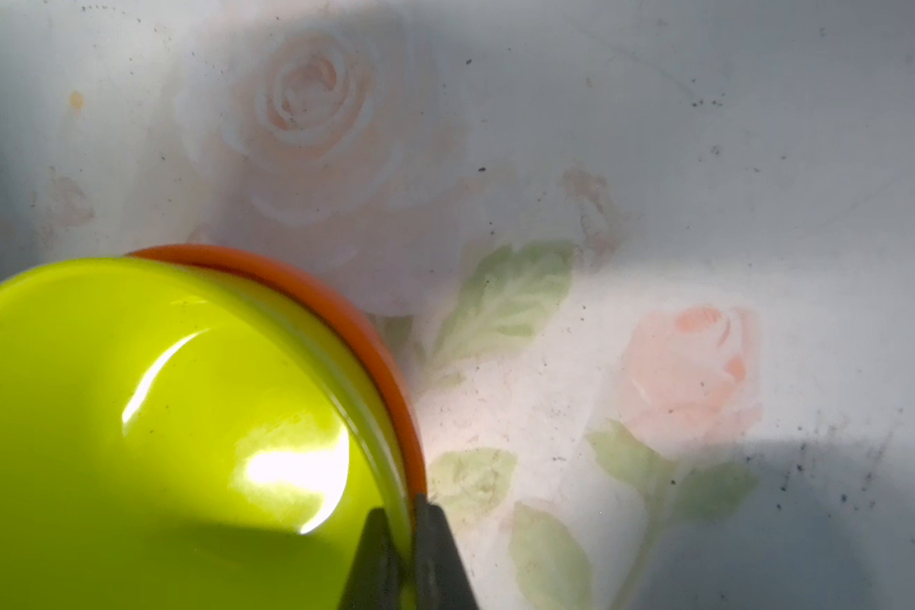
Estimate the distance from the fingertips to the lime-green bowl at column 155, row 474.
Approx. 8.0 centimetres.
